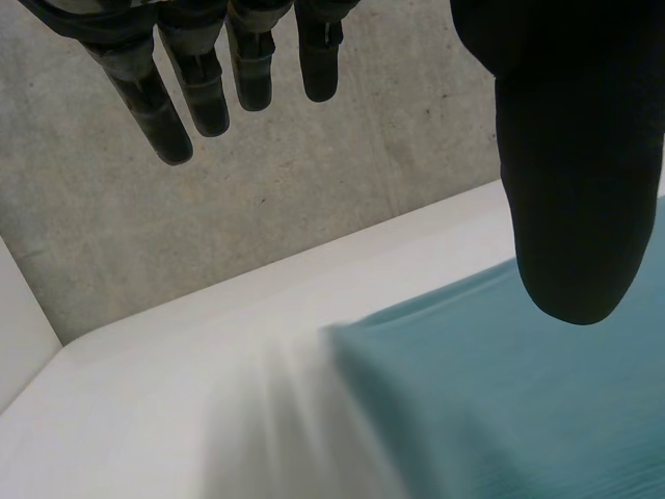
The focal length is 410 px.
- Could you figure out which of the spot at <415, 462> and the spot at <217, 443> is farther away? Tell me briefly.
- The spot at <217, 443> is the farther one.
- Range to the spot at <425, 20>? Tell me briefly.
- Maybe 25.7 in.
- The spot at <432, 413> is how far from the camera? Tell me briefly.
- About 9.6 in from the camera.
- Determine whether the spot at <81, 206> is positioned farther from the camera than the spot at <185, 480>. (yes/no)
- yes
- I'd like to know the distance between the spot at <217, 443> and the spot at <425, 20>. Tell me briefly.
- ~26.4 in
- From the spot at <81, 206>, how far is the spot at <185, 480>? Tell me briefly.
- Straight line: 18.9 in.
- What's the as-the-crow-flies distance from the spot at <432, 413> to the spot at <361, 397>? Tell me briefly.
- I get 2.1 in.
